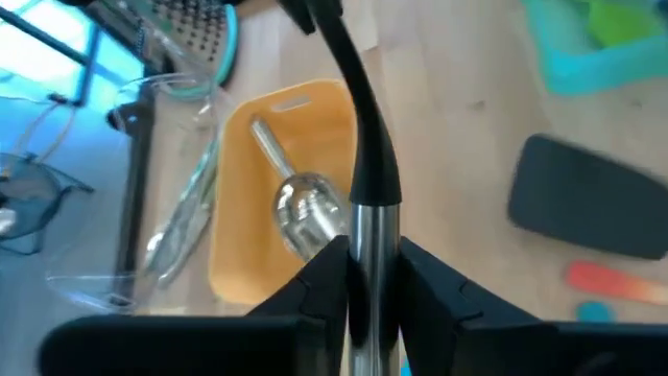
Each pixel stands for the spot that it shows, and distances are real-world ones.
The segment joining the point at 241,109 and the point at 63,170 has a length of 2.636 meters.
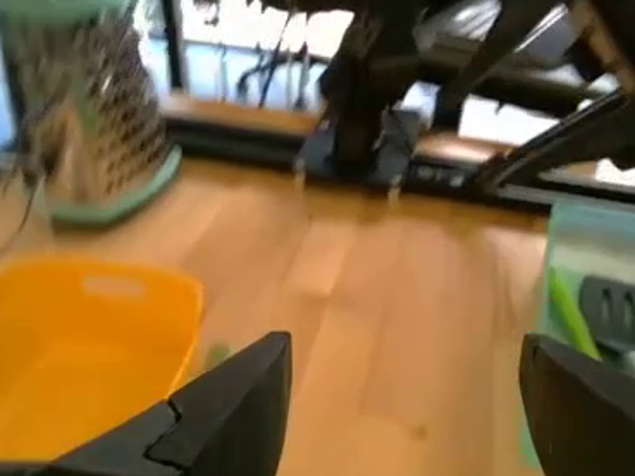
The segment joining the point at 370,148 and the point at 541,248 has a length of 0.214 meters.
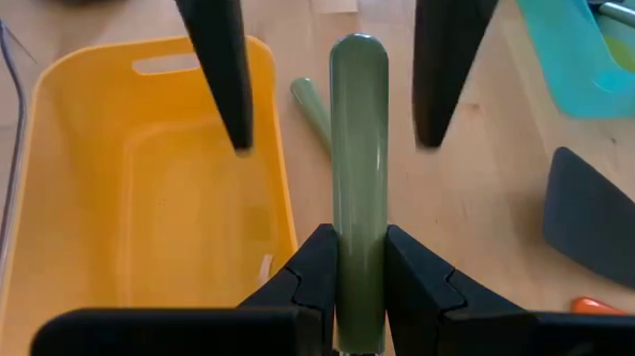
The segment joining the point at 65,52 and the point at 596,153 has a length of 0.485 meters.
